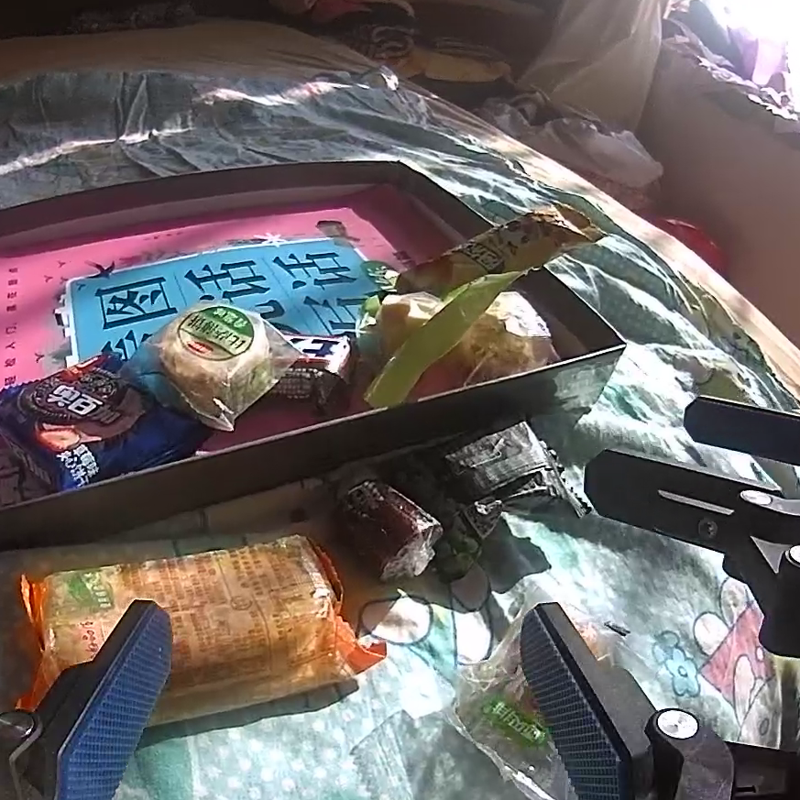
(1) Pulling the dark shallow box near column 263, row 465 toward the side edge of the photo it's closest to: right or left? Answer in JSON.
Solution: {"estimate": "left"}
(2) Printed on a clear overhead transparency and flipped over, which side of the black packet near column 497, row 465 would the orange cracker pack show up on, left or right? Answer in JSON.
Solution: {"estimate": "right"}
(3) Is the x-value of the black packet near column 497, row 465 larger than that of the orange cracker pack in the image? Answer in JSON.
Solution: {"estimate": "yes"}
